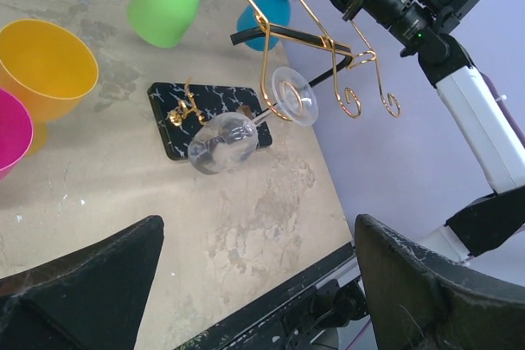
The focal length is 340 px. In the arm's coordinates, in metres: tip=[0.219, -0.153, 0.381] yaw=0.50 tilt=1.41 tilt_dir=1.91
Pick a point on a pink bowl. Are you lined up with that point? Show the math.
Pink bowl: at (14, 122)
Spot straight below the gripper: (36, 302)
Offset right in the picture: about -0.090 m
Offset up in the picture: about 0.125 m
Picture right, in the arm's axes = (cos(yaw), sin(yaw)) = (cos(0.50), sin(0.50)) = (0.878, 0.479)
Picture up, in the arm's axes = (-sin(yaw), cos(yaw)) = (-0.479, 0.878)
Move = offset right * picture right + offset up * picture up = -0.090 * (0.878, 0.479) + 0.125 * (-0.479, 0.878) = (-0.139, 0.067) m
Target = tip + move = (0.219, -0.153) + (-0.139, 0.067) = (0.080, -0.086) m
Length of the move = sqrt((-0.139)^2 + 0.067^2) = 0.154 m
Lined up (within 0.02 m)? 0.154 >= 0.02, so no
